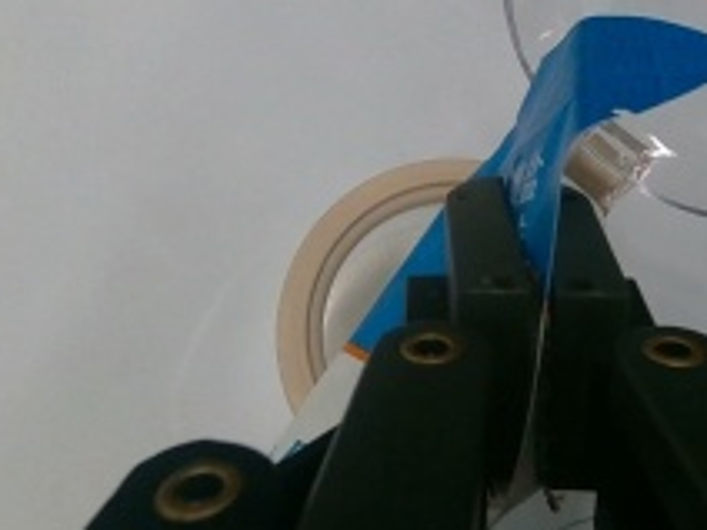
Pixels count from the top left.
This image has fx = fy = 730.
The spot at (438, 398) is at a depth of 70 millimetres.
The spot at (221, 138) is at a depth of 267 millimetres.
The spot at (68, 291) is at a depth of 255 millimetres.
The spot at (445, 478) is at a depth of 59 millimetres.
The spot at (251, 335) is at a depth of 251 millimetres.
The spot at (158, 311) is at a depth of 253 millimetres.
